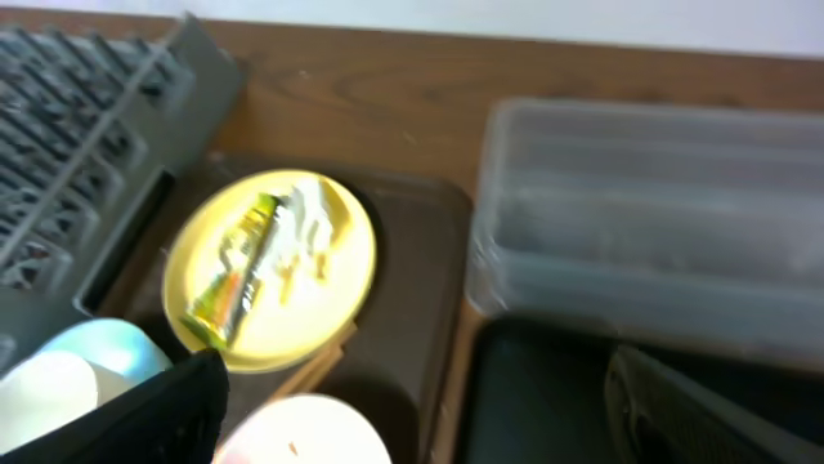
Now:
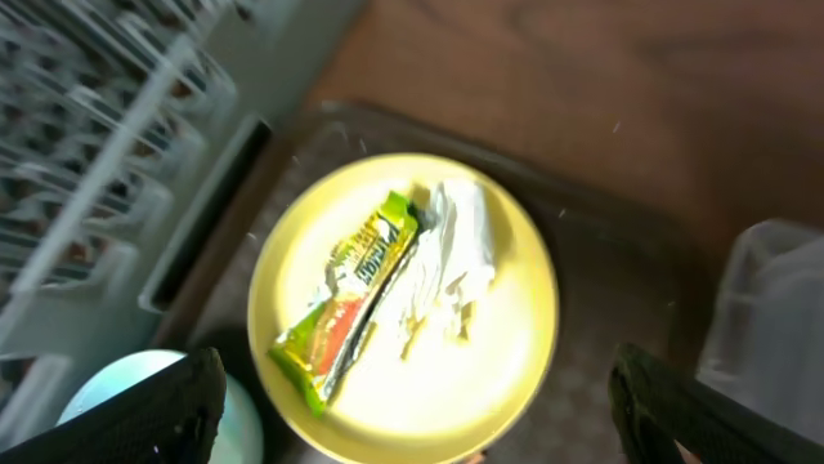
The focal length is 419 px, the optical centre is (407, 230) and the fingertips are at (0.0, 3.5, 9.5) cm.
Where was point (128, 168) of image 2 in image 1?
[67, 195]
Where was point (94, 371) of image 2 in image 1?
[39, 344]
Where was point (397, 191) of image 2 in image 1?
[265, 192]
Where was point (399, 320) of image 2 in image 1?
[273, 270]
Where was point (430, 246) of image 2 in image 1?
[288, 218]
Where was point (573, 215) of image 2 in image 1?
[384, 192]
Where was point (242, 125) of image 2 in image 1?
[153, 172]
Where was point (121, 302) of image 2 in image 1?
[59, 300]
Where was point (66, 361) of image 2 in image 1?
[12, 343]
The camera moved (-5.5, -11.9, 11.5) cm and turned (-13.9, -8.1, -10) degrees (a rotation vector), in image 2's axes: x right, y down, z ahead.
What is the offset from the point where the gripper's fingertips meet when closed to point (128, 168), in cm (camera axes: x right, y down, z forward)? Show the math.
In image 1: (67, 195)
Lens distortion: small
Without the rotation = (67, 195) rotated by (13.9, 8.1, 10) degrees = (157, 44)
Shift in y = 44 - 168 = -124 px
Pixels from centre = 44 - 230 = -186 px
Depth = (focal length * move down - pixels from centre * move ahead) / shift = (419 * (-11.9) - (-186) * 11.5) / (-124) = (-4986.1 - (-2139)) / (-124) = -2847.1 / (-124) = 23.0 cm
Right of the camera ≈ -15.5 cm
Down from the camera ≈ -3.4 cm
Offset = (right, down, depth) - fingertips = (-15.5, -3.4, 23.0) - (0.0, 3.5, 9.5) = (-15.5, -6.9, 13.5) cm
Between the fingers? no
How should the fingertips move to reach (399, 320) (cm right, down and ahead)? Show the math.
In image 1: (273, 270)
Lens distortion: small
Without the rotation = (273, 270) rotated by (13.9, 8.1, 10) degrees = (339, 150)
Shift in y = 150 - 320 = -170 px
Pixels from centre = 150 - 230 = -80 px
Depth = (focal length * move down - pixels from centre * move ahead) / shift = (419 * (-11.9) - (-80) * 11.5) / (-170) = (-4986.1 - (-920)) / (-170) = -4066.1 / (-170) = 23.9 cm
Right of the camera = (x - centre x) * depth / focal length = (399 - 407) * 23.9 / 419 = -0.5 cm
Down from the camera = (y - centre y) * depth / focal length = (320 - 230) * 23.9 / 419 = 5.1 cm
Offset = (right, down, depth) - fingertips = (-0.5, 5.1, 23.9) - (0.0, 3.5, 9.5) = (-0.5, 1.6, 14.4) cm
Between the fingers? no
